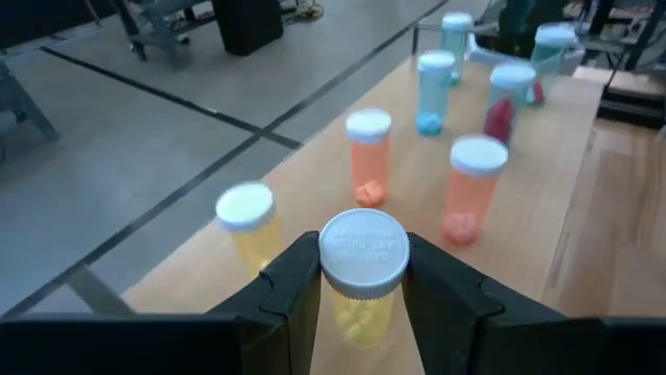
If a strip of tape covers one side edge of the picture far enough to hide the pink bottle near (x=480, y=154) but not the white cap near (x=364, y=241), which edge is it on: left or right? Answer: right
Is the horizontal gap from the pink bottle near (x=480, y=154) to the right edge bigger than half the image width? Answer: no
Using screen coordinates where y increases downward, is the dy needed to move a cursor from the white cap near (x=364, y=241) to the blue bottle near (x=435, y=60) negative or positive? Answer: negative
